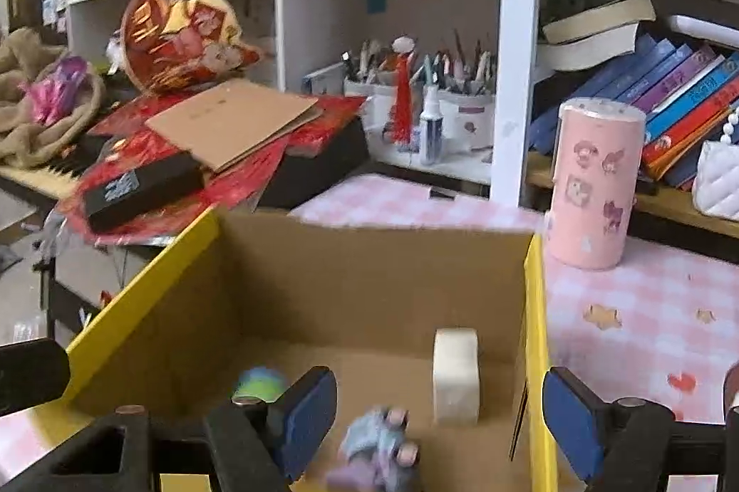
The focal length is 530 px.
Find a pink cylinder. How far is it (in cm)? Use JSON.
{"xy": [599, 132], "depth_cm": 48.1}
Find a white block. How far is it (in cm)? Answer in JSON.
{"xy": [457, 344], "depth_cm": 37.1}
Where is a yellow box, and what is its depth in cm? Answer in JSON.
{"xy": [275, 290], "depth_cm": 40.2}
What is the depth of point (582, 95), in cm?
67.2
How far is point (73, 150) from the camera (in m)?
0.79
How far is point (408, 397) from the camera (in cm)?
38.2
